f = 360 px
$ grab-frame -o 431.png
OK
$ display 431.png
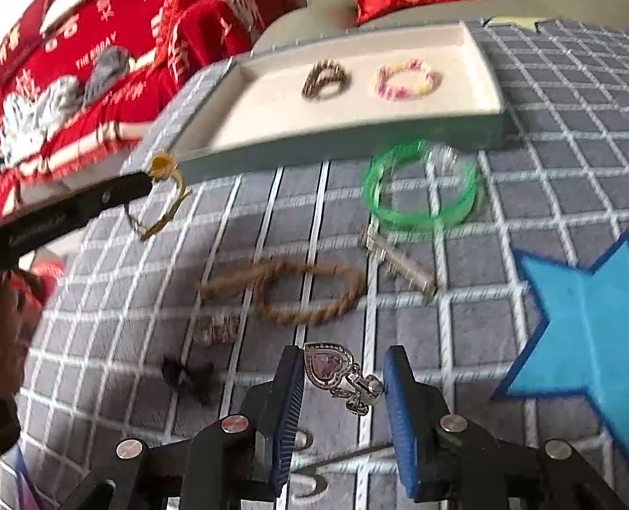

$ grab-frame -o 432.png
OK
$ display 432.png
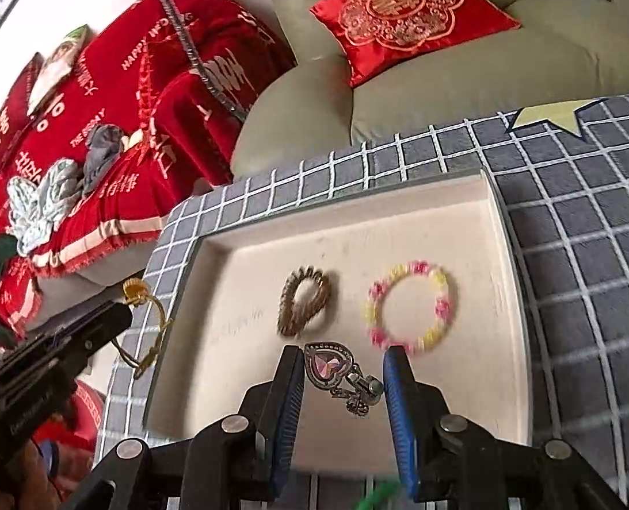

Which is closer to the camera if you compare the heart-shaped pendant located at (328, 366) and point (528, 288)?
That's the heart-shaped pendant located at (328, 366).
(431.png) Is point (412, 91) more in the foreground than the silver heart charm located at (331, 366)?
no
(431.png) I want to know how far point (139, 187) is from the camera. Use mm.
I'd say 207 millimetres.
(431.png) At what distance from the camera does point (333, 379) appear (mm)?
It's about 122 millimetres away.
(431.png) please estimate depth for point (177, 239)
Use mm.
Roughly 277 millimetres from the viewpoint.
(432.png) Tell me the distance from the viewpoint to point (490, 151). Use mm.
About 295 millimetres from the camera.
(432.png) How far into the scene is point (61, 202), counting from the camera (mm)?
Depth: 1265 millimetres.
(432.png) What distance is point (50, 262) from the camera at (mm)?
Close to 1214 millimetres.
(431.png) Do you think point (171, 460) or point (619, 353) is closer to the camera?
Point (171, 460), by the look of it.
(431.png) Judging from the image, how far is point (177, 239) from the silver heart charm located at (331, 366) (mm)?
Close to 200 millimetres.
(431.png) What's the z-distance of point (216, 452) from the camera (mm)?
It's about 63 millimetres away.
